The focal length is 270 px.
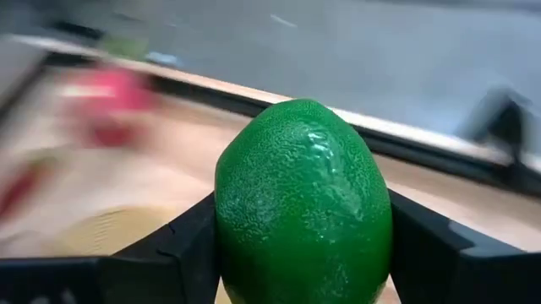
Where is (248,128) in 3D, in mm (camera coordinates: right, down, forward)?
(-9, -8, 91)

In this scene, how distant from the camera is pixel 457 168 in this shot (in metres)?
0.293

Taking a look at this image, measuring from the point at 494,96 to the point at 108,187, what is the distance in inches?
20.67

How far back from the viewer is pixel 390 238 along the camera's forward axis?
0.082 m

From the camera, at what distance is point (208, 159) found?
14.81 inches

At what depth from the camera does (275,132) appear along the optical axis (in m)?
0.082

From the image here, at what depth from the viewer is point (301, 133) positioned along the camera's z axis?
0.263 ft

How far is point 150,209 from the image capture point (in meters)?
0.361

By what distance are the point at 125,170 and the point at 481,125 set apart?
18.63 inches

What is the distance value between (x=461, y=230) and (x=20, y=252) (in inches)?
21.08

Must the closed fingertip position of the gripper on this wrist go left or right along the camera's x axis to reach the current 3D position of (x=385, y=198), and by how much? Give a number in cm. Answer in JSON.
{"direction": "right", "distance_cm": 2.2}

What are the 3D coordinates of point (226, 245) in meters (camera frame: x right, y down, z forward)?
(-0.015, 0.028, 0.081)

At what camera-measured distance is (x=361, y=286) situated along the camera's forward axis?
0.075 m

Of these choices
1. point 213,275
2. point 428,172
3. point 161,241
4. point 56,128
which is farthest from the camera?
point 56,128

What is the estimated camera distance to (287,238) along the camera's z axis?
0.238 feet

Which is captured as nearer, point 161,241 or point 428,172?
point 161,241

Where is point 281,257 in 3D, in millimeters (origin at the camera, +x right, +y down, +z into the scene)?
(1, 28, 73)

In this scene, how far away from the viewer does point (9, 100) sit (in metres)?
0.552

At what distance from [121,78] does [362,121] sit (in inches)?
13.11

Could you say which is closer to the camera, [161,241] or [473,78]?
[161,241]

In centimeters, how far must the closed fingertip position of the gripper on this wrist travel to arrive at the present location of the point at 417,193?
23.3

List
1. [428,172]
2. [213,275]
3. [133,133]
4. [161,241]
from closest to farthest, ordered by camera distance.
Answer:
[161,241]
[213,275]
[428,172]
[133,133]

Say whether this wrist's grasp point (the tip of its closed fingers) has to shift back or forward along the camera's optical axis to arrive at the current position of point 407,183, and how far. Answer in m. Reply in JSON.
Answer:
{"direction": "forward", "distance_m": 0.191}

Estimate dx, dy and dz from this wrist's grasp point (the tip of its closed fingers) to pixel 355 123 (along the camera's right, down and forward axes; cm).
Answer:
(8.9, -5.4, 23.5)

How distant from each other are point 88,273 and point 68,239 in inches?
17.45

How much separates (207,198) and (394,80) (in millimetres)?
337
